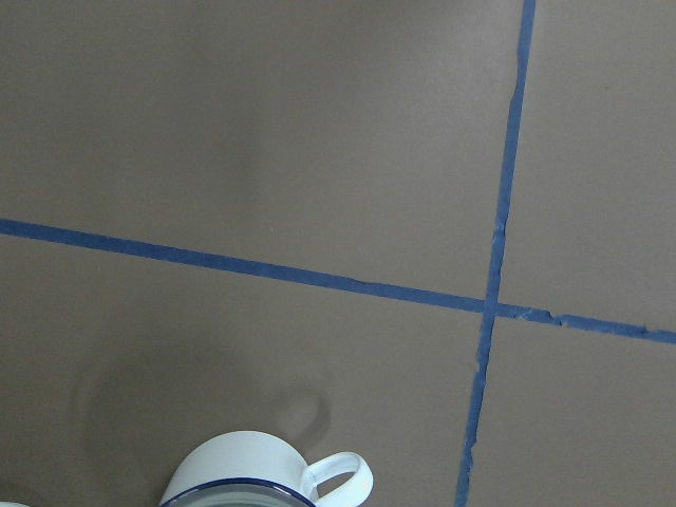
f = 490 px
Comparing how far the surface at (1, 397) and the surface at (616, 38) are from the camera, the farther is the surface at (616, 38).
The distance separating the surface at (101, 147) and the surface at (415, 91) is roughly 8.5 inches.
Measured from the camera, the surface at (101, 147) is 12.6 inches away.
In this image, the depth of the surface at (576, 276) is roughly 14.3 inches.
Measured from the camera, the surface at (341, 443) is 13.2 inches away.
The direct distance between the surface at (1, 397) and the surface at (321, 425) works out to 8.0 inches.
